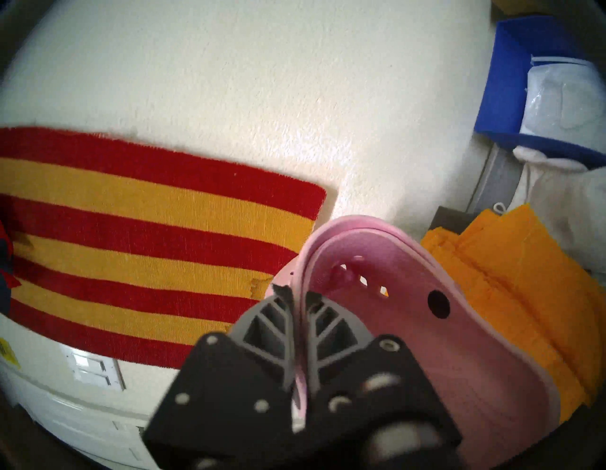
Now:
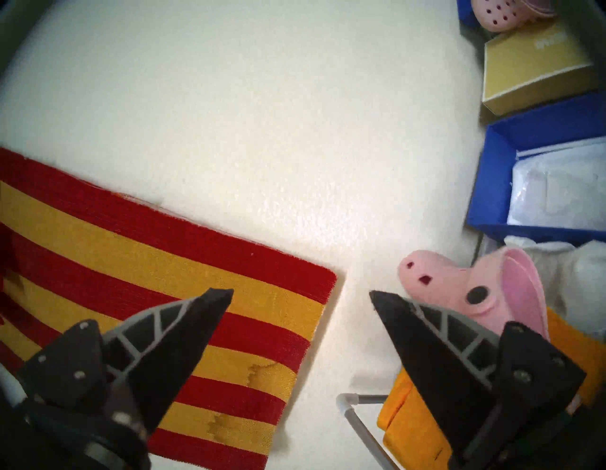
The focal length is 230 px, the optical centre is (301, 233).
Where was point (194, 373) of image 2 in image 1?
[201, 290]
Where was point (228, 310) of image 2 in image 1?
[221, 232]
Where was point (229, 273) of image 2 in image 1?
[214, 196]
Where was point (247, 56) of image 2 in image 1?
out of view
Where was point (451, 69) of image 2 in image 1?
out of view
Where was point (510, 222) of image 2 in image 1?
[523, 131]
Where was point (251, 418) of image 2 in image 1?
hidden
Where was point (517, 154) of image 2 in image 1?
[532, 58]
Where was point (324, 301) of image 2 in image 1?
[314, 218]
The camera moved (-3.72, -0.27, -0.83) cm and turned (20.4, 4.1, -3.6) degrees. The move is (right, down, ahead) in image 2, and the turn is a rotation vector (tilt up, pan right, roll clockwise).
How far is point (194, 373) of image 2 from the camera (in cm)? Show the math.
In image 1: (201, 290)
Lens distortion: too large to triangulate
Estimated depth ~ 27.4 cm
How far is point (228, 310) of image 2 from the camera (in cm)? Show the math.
In image 1: (221, 232)
Lens distortion: small
Without the rotation = (221, 232) rotated by (-20.4, -4.1, 3.6) degrees = (194, 312)
Shift in x = 194 - 228 = -34 px
Pixels from centre = 194 - 301 = -107 px
Depth = (focal length * move right - pixels from centre * move ahead) / shift = (230 * (-3.72) - (-107) * (-0.83)) / (-34) = (-855.6 - 88.81) / (-34) = -944.41 / (-34) = 27.8 cm
